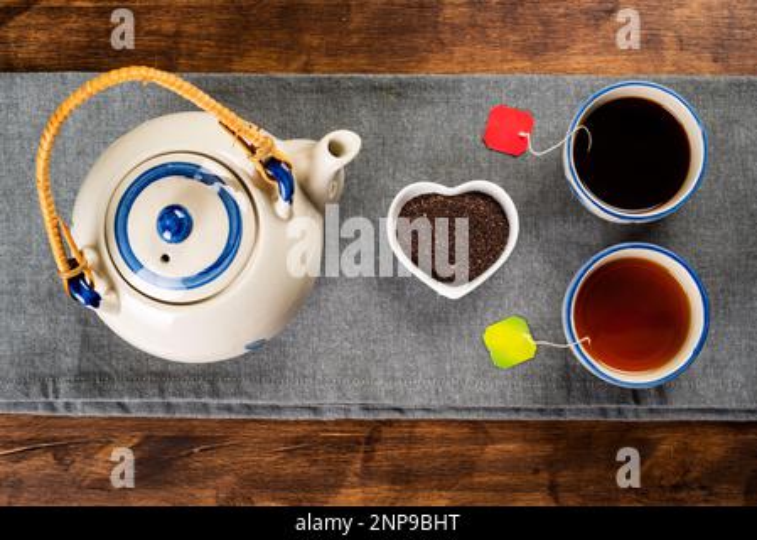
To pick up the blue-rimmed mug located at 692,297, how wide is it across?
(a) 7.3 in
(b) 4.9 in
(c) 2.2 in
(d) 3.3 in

(d)

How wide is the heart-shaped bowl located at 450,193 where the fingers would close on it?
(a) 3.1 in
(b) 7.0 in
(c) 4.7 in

(a)

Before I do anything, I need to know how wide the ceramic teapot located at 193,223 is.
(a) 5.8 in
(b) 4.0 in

(a)

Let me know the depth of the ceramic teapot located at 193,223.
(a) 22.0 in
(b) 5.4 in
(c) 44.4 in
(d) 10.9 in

(a)

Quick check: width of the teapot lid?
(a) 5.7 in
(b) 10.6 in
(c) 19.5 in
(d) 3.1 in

(d)

